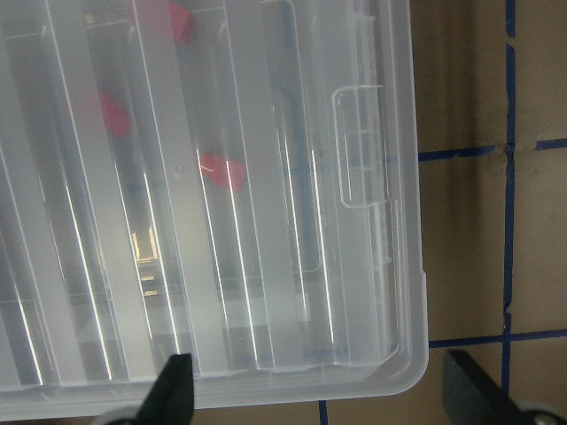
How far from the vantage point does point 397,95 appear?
262 mm

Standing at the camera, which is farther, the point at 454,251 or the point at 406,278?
the point at 454,251

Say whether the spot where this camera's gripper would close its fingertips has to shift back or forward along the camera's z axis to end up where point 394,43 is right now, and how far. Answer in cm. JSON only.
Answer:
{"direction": "forward", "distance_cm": 9.5}

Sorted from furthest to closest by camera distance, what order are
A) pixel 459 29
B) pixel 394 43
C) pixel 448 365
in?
pixel 459 29 > pixel 394 43 > pixel 448 365

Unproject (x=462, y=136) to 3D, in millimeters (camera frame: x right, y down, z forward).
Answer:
(196, -83, 463)

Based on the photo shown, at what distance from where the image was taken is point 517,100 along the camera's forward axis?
0.45 m

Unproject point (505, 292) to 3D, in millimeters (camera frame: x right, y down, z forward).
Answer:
(266, 102, 502)

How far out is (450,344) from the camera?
0.52 metres

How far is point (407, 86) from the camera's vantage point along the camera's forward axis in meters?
0.26

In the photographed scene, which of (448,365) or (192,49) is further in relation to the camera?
(192,49)

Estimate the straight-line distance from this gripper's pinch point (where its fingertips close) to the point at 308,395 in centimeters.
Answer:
17.7

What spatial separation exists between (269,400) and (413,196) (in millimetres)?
190

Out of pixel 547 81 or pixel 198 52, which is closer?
pixel 198 52

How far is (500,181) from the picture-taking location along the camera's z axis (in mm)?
473

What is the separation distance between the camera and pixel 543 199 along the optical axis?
477mm

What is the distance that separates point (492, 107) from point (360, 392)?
0.34 metres

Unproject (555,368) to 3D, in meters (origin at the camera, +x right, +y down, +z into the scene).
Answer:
(0.342, 0.205, 0.523)

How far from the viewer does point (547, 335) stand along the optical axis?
51.4cm

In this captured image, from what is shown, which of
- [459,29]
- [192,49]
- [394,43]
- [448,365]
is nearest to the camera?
[448,365]

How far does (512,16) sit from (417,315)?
13.90 inches

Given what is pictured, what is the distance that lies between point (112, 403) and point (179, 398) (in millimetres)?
244

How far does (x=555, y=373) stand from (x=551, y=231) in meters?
0.19

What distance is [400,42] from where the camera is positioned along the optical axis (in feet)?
0.83

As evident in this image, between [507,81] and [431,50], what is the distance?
91 mm

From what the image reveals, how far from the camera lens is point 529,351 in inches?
20.42

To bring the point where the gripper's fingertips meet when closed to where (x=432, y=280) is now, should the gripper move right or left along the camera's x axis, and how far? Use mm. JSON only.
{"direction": "right", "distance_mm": 165}

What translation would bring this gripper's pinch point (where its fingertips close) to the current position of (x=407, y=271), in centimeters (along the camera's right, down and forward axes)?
(7.0, -1.8, 11.9)
